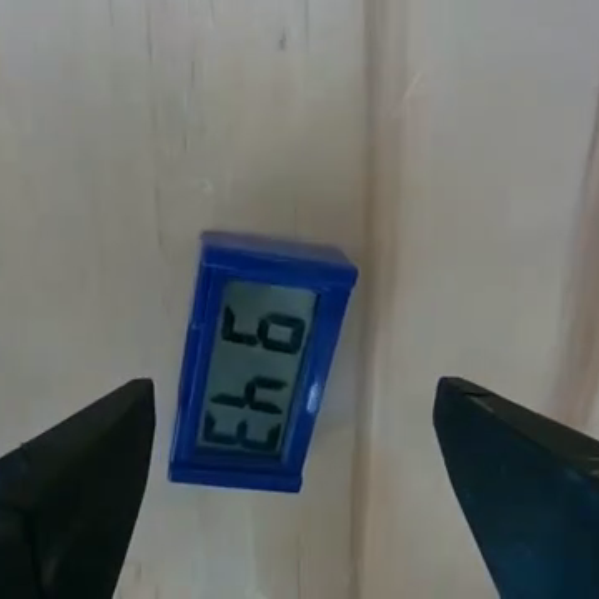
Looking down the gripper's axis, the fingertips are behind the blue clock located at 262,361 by 0.013 m.
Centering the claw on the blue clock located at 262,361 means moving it 0.007 m left and 0.002 m up.
